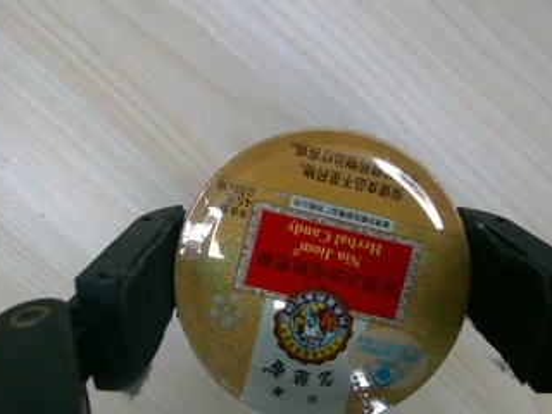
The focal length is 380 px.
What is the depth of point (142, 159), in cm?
15.8
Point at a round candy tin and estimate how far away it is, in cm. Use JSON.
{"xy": [323, 263], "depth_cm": 7.7}
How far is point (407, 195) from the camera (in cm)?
7.8
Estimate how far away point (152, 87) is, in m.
0.16
